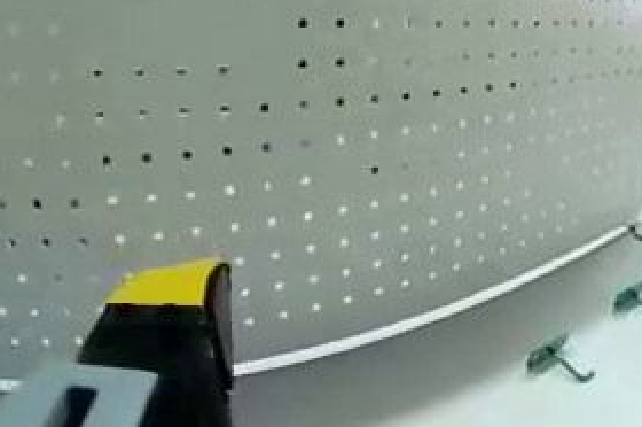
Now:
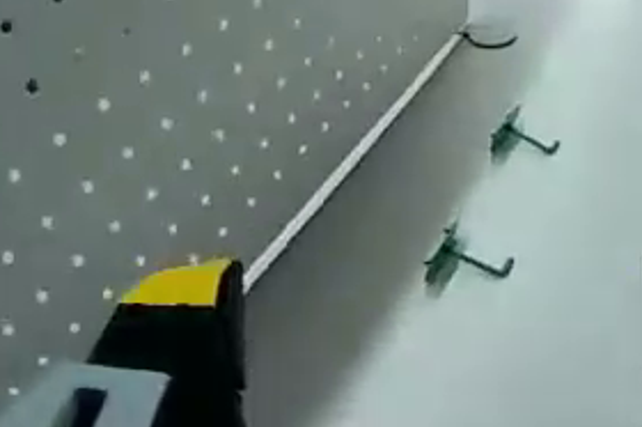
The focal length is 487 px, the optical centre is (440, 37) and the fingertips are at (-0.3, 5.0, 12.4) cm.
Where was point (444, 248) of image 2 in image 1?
[548, 348]
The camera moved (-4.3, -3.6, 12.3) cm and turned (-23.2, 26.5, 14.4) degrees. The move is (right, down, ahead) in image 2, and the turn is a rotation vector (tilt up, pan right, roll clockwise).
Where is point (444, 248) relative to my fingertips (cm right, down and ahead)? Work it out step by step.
Match in image 1: (548, 348)
Lens distortion: too large to triangulate
Depth by eye ≈ 26.6 cm
Right of the camera ≈ 0.2 cm
Down from the camera ≈ 12.3 cm
From the fingertips = (right, down, depth) - fingertips = (0.2, 12.3, 26.6) - (-0.3, 5.0, 12.4) = (0.5, 7.3, 14.2) cm
Between the fingers? no
